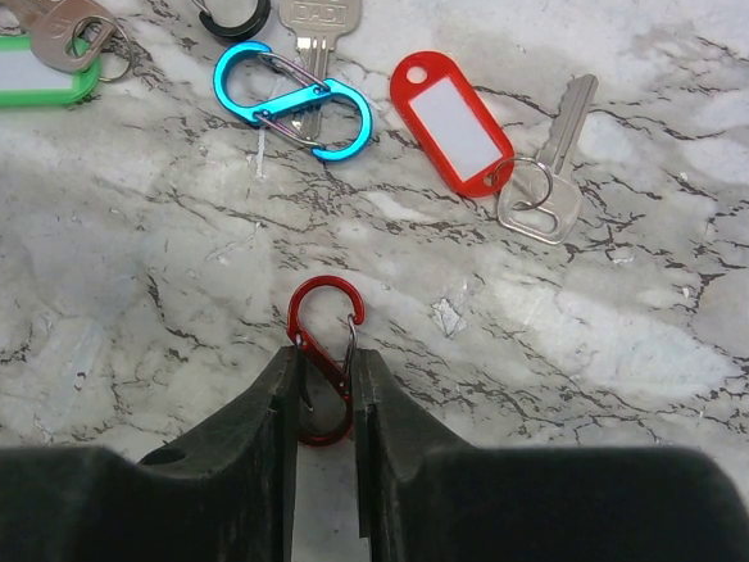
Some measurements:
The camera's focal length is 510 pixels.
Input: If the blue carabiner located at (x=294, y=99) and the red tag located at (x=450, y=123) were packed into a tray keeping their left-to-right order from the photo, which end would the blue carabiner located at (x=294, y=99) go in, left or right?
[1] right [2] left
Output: [2]
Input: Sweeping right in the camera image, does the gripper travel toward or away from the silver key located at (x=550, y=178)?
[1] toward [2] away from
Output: [1]
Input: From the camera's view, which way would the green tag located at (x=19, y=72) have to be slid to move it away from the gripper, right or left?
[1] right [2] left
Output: [2]
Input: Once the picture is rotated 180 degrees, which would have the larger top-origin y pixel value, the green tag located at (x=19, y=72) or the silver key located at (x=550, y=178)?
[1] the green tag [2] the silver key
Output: [1]
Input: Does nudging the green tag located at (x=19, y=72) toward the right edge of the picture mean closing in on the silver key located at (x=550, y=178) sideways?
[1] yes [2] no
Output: [1]
